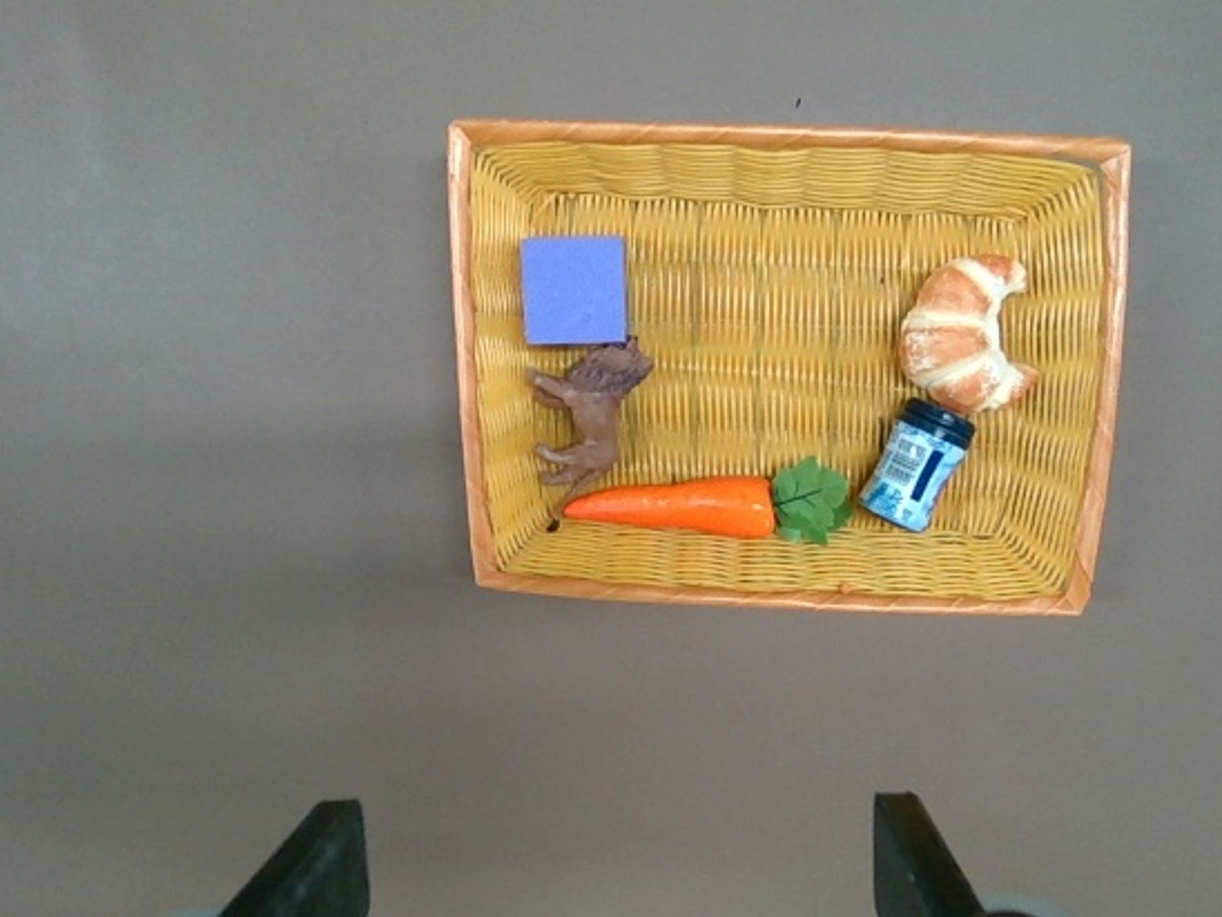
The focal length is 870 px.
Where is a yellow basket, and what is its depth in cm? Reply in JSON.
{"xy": [781, 246], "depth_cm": 56.1}
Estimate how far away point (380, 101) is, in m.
0.557
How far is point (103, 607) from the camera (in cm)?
63.0
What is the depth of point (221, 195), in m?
0.571
